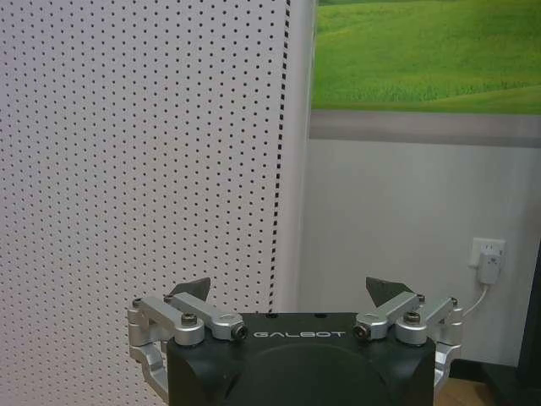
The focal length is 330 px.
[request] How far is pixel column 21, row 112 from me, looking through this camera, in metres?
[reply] 0.551 metres.
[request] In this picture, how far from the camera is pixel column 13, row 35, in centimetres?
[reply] 53.6 centimetres.
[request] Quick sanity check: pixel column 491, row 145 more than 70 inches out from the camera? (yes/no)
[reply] No.
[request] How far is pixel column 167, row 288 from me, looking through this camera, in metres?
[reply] 0.554 metres.
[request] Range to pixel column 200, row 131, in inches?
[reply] 19.8 inches.
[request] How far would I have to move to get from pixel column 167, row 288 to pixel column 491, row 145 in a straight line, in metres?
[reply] 0.884 metres.
